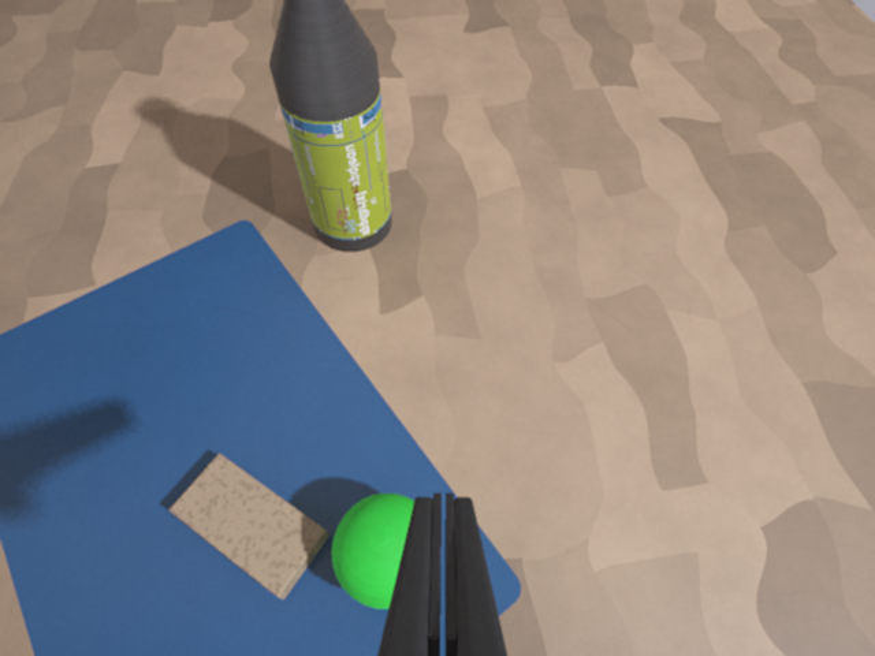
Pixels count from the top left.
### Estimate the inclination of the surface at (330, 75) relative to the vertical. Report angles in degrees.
26 degrees.

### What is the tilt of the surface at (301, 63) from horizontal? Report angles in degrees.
64 degrees.

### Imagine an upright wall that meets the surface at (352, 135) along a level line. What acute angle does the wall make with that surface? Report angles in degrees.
0 degrees.

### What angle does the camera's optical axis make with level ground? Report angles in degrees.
58 degrees.

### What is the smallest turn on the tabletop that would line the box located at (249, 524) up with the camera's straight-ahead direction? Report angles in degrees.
58 degrees.

